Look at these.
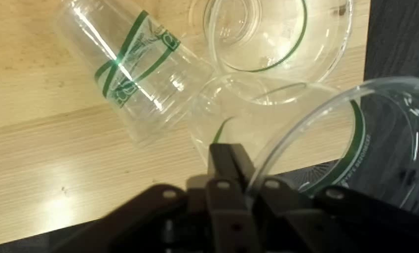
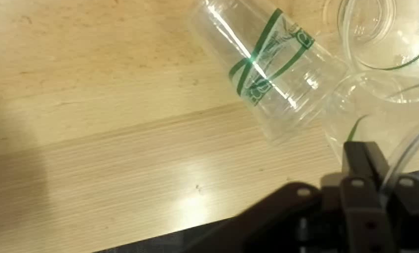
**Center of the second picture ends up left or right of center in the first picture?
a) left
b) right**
a

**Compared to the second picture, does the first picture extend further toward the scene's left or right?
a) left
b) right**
b

